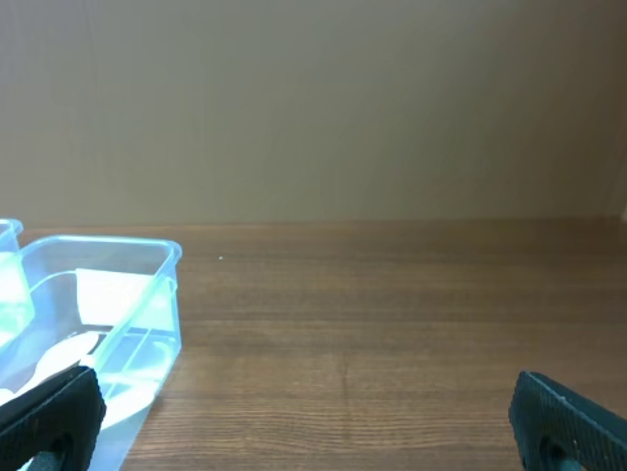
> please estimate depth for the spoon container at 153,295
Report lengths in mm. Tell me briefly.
From where the picture was taken, the spoon container at 153,295 is about 306 mm away.
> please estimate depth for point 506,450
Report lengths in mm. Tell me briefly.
From where the picture was taken, point 506,450 is about 293 mm away.
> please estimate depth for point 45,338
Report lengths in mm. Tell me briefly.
From where the picture was taken, point 45,338 is about 383 mm away.
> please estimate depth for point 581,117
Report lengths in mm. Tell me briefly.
From where the picture was taken, point 581,117 is about 595 mm away.
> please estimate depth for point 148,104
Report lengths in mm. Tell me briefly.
From where the picture was taken, point 148,104 is about 550 mm away.
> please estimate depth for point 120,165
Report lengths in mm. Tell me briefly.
From where the picture was taken, point 120,165 is about 585 mm away.
